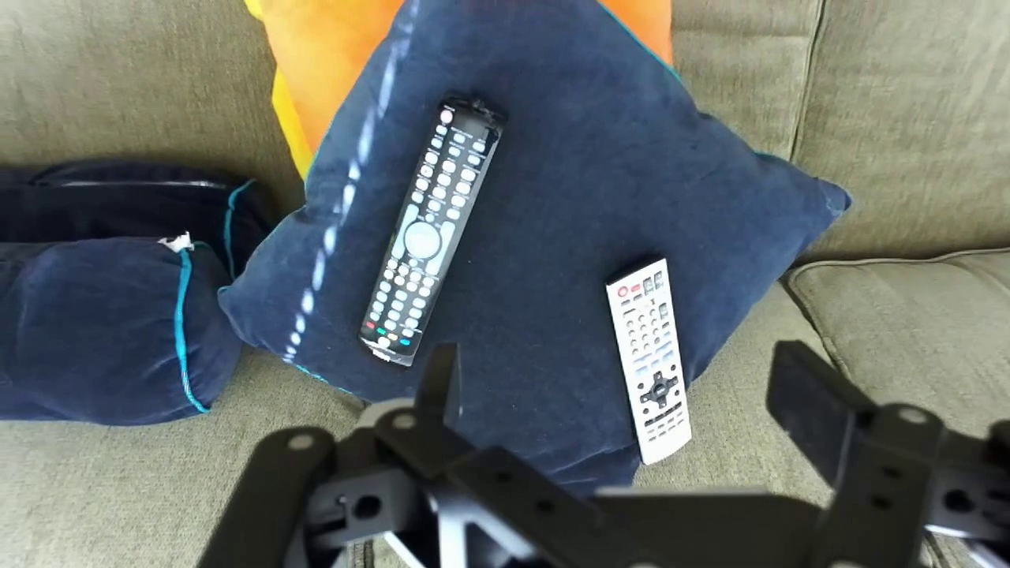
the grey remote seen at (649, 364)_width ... 2 inches
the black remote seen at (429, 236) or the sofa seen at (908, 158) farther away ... the sofa
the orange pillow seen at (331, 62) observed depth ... 20 inches
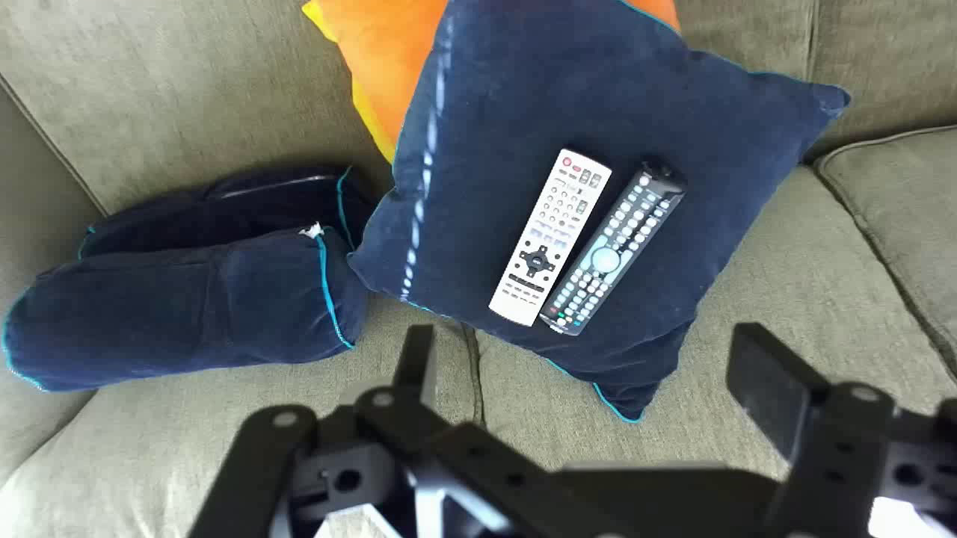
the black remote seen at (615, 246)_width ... 2 inches
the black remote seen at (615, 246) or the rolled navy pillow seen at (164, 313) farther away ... the rolled navy pillow
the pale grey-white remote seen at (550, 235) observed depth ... 21 inches
